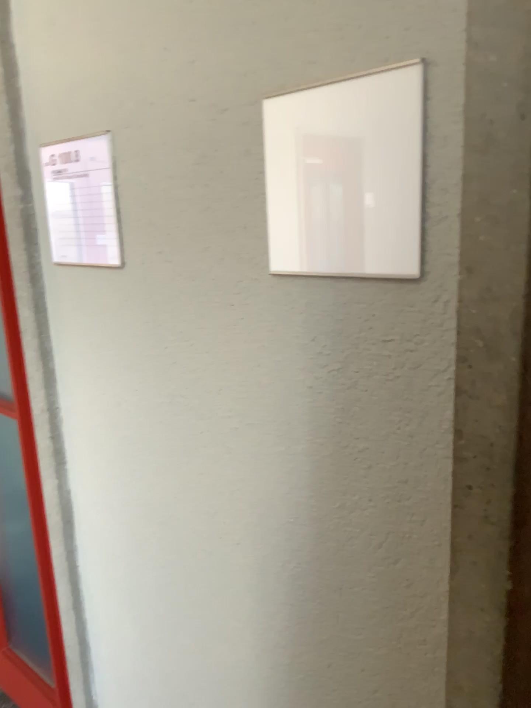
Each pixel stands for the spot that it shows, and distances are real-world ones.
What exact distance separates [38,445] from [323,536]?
87 cm

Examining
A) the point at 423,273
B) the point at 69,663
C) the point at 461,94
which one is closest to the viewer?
the point at 461,94

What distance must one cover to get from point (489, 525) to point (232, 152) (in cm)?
54

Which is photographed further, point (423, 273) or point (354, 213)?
point (354, 213)

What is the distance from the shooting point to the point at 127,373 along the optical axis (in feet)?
3.40

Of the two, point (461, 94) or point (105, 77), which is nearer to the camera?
point (461, 94)

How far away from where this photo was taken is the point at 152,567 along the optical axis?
1104 millimetres

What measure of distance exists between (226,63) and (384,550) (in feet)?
2.10

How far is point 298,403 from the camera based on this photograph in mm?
773

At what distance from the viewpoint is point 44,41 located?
3.33ft

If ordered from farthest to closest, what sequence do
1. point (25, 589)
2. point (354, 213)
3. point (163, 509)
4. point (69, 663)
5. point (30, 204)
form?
point (25, 589) > point (69, 663) > point (30, 204) > point (163, 509) > point (354, 213)

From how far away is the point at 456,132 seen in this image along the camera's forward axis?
55 cm

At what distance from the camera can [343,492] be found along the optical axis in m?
0.75

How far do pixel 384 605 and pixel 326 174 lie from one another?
0.53 metres

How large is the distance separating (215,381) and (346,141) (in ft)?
1.30

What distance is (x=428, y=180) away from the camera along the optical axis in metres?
0.59

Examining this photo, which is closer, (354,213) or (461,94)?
(461,94)

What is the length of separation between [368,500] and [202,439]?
0.31 m

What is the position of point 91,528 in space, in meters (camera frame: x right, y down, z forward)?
(-0.37, 0.39, 1.24)

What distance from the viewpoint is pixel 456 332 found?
572mm

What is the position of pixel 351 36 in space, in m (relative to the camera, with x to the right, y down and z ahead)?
(0.09, -0.33, 0.62)

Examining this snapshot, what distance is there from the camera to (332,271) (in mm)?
690

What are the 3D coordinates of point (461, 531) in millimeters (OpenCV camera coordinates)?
(203, 190, 604)
